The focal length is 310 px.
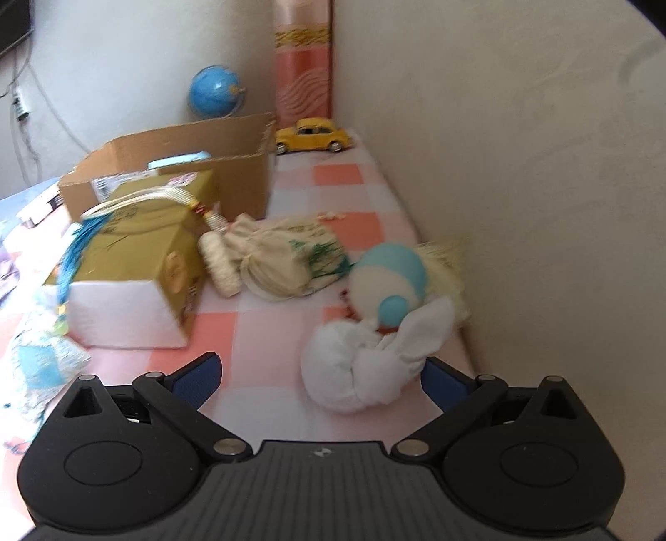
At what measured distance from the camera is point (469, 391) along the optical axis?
0.093 m

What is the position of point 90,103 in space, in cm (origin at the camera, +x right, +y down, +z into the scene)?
(-104.4, -81.2, 90.5)

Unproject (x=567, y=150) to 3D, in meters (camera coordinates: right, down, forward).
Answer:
(0.100, -0.055, 0.089)

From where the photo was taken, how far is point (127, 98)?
3.105 feet

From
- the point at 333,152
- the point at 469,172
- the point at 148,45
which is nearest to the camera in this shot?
the point at 469,172

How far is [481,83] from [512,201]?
3.00 inches

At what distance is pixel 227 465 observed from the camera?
0.047 metres

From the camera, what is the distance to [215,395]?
154 millimetres

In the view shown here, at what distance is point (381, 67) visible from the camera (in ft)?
1.024

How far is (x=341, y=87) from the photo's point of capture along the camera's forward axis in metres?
0.603

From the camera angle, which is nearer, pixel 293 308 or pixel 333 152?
pixel 293 308

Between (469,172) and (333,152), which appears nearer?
(469,172)

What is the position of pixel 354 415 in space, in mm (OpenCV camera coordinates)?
(15, 66, 147)

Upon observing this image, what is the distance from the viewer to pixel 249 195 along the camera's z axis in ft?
0.826

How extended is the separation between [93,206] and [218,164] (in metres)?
0.146

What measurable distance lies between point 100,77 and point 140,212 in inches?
53.57

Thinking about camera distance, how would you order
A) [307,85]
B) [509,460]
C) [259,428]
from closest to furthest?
[509,460], [259,428], [307,85]

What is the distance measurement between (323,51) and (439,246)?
29.38 inches

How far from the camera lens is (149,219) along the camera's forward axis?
0.556 feet

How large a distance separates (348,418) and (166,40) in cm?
138.6

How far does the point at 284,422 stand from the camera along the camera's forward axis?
14.4cm

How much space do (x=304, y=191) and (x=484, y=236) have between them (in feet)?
0.653

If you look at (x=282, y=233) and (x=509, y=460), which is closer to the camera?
(x=509, y=460)
